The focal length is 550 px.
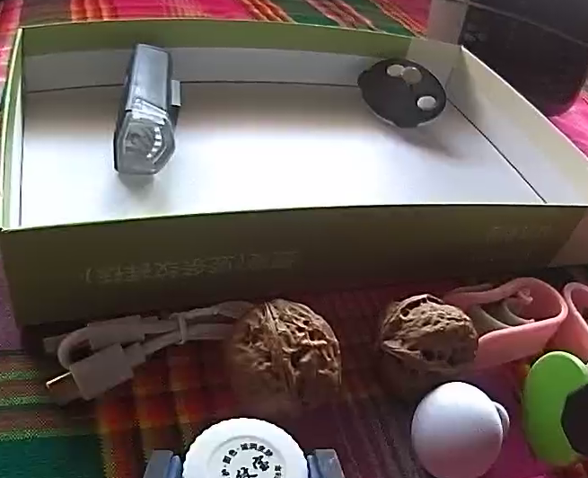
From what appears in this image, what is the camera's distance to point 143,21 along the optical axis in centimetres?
23.4

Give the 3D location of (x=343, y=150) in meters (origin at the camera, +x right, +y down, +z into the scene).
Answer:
(0.022, -0.040, 0.246)

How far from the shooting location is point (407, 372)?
139 millimetres

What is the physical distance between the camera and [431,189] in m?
0.24

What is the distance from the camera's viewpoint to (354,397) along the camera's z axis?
148 mm

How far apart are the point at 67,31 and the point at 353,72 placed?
0.487 feet

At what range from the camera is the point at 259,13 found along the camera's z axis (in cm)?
38.7

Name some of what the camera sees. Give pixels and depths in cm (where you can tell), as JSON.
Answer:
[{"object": "black disc", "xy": [403, 91], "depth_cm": 27.0}, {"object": "bike light", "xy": [144, 125], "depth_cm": 18.7}, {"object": "open green box", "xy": [295, 255], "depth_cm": 15.9}, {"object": "grey cable", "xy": [103, 368]}, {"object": "white knob", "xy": [457, 430], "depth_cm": 12.4}]

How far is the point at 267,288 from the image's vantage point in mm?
166

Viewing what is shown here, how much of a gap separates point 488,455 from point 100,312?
4.38 inches

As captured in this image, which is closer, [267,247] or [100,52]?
[267,247]

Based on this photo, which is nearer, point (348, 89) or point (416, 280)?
point (416, 280)

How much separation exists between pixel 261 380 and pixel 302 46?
19.9cm

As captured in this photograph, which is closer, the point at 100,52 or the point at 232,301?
the point at 232,301

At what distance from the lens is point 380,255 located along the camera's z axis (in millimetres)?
173

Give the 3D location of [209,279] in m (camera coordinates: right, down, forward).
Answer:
(-0.024, 0.011, 0.154)

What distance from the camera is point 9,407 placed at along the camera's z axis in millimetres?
122

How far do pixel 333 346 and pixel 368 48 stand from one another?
20.3 cm
